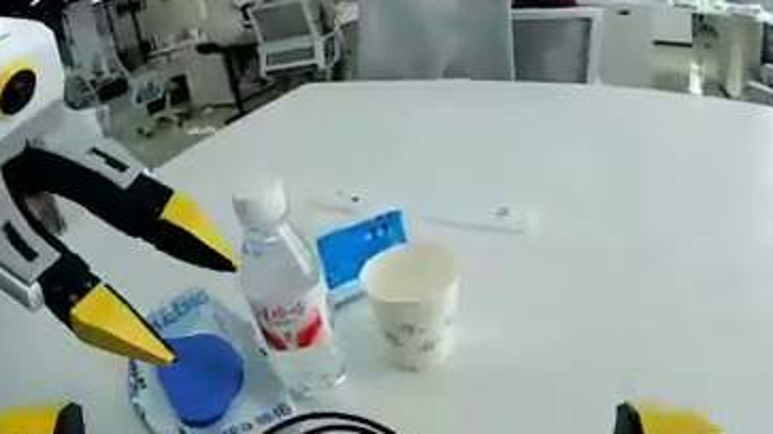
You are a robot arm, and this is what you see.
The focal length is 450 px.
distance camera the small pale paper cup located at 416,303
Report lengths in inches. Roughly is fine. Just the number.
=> 12
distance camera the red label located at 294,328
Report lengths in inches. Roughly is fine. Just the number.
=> 12
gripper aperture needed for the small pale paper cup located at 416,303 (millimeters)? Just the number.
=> 68
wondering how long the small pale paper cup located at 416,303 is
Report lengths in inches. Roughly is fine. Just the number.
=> 4
